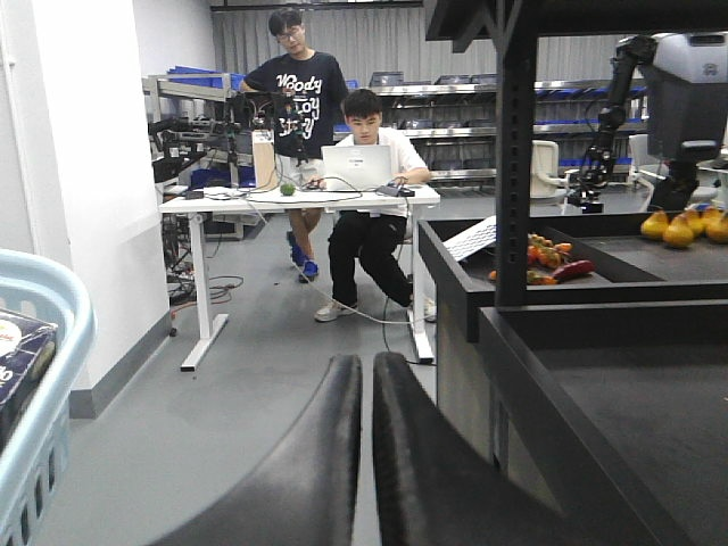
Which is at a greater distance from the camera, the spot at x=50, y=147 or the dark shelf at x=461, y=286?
the spot at x=50, y=147
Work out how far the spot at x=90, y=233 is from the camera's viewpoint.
212 centimeters
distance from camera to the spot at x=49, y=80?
187 centimeters
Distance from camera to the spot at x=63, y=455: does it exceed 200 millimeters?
yep
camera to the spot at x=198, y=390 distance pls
229 centimeters
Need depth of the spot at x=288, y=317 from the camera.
310 centimeters
